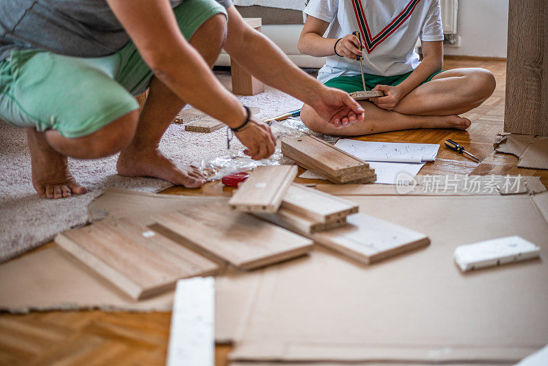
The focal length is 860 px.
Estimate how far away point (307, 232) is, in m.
1.956
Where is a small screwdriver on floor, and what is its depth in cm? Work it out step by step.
Location: (459, 149)
Edge pixels: (445, 141), (479, 161)
Apparent span = sqrt((479 - 445)**2 + (161 - 141)**2) = 39 px
True span ~ 11.3 cm
Distance from the camera = focal length * true span / apparent span = 860 * 11.3 / 39 = 249.2 cm
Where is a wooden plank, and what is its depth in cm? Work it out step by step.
Location: (133, 257)
Edge pixels: (55, 238), (214, 273)
Apparent span = sqrt((214 - 55)**2 + (273 - 238)**2) = 163 px
True span ~ 35.6 cm
Distance from the camera = focal length * true span / apparent span = 860 * 35.6 / 163 = 187.8 cm
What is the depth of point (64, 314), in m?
1.762
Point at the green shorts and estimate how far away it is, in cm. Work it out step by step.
Location: (368, 81)
Edge pixels: (326, 84), (442, 70)
Apparent span = sqrt((442 - 326)**2 + (84 - 70)**2) = 117 px
True span ~ 38.0 cm
Distance from the camera = focal length * true span / apparent span = 860 * 38.0 / 117 = 279.3 cm
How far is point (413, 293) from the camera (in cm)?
178.4
